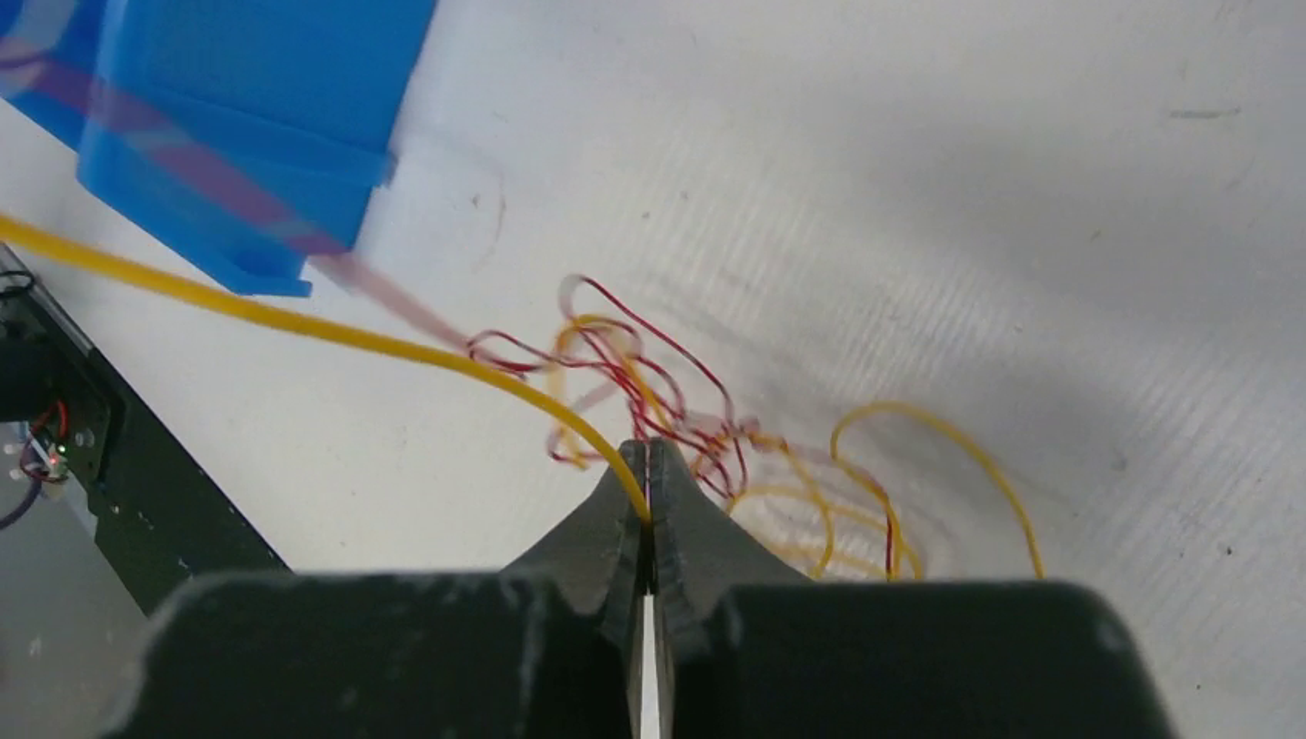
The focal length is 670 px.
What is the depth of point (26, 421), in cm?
49.2
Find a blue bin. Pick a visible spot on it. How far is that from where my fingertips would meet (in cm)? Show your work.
Where the fingertips would meet: at (648, 455), depth: about 14.9 cm
Blue bin: at (256, 85), depth: about 25.0 cm
Forward = object depth - fingertip depth = 25.0 - 14.9 = 10.1 cm
Right of the fingertips: about -15.0 cm
Down from the fingertips: about -12.8 cm
Total distance = sqrt(forward^2 + right^2 + down^2) = sqrt(10.1^2 + (-15.0)^2 + (-12.8)^2) = 22.2 cm
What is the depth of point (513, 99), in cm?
27.4
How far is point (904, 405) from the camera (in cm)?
20.3
